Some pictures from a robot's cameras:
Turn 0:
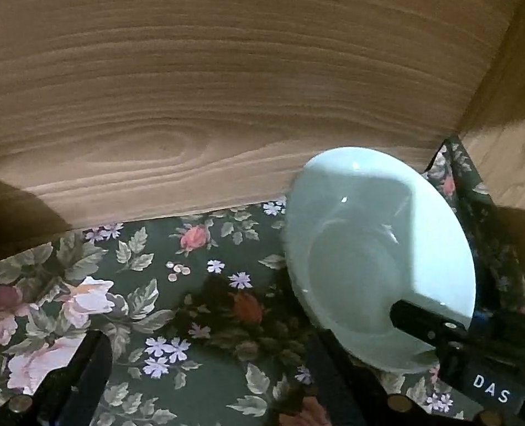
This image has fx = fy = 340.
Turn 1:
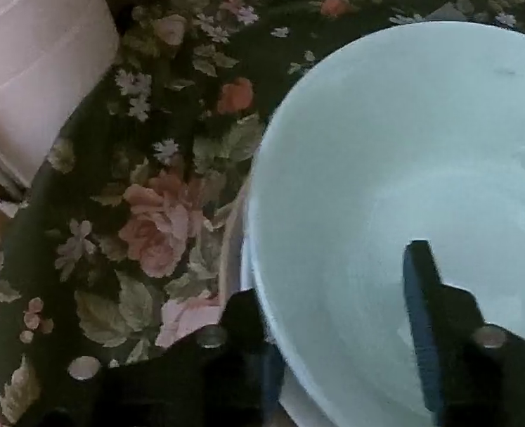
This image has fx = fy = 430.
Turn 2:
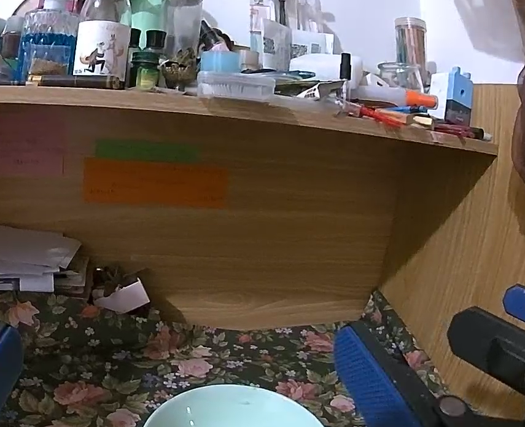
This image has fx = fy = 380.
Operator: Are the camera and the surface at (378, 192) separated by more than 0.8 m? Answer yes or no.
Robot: No
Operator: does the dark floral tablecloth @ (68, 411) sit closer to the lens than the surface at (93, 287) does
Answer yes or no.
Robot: Yes
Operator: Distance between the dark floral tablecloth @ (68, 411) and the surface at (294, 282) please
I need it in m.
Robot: 0.405
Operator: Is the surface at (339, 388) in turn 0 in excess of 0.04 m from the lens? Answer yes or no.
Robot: Yes
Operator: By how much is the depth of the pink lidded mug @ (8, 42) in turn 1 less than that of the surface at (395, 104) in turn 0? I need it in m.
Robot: 0.130
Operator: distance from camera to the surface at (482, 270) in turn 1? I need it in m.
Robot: 0.129
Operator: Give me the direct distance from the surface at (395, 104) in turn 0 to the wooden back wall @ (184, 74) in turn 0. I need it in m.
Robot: 0.169
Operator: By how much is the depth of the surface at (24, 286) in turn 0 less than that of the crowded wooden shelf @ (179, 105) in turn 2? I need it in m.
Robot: 0.146
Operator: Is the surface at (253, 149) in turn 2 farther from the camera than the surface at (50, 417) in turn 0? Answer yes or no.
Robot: Yes
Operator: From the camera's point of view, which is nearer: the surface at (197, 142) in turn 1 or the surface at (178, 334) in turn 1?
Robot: surface at (178, 334) in turn 1
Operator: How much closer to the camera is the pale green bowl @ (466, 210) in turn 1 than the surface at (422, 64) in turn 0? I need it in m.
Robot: 0.087
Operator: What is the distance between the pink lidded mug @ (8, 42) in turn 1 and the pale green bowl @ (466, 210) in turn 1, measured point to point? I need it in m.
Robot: 0.167
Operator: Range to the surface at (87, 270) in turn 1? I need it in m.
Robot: 0.180
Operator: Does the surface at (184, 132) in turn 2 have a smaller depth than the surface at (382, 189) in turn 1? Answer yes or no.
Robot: No
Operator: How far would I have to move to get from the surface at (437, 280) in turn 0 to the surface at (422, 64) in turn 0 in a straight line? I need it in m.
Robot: 0.160
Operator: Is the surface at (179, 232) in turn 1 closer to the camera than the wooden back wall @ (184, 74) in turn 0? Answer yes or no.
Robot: No
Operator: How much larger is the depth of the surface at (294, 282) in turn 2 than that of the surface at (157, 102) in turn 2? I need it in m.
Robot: 0.340
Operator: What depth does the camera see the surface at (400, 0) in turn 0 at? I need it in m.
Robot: 0.174
